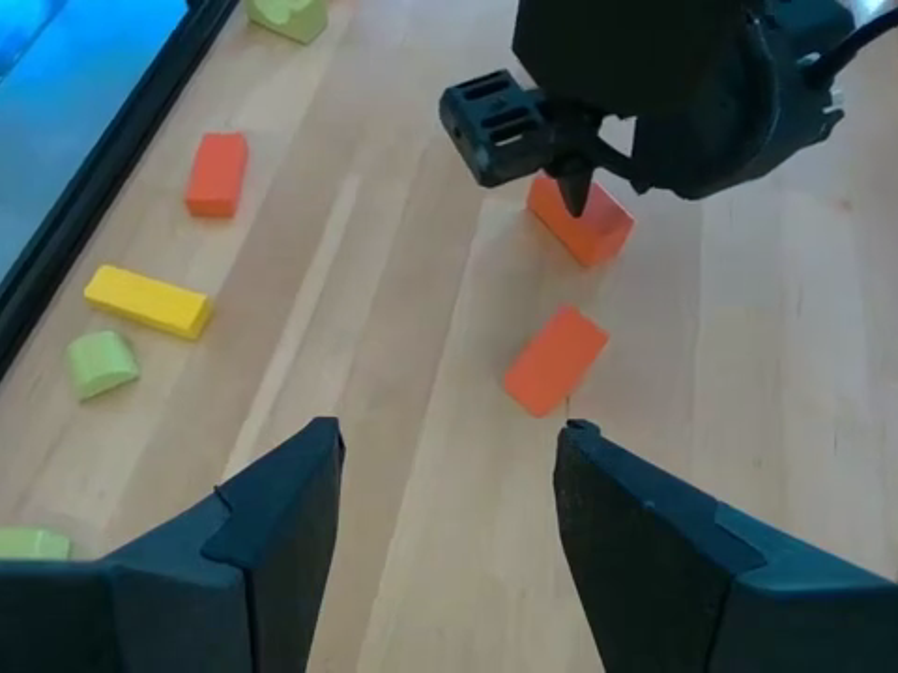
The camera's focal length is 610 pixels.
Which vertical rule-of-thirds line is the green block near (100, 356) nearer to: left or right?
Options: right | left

left

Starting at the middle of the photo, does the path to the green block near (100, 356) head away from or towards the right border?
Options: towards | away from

away from

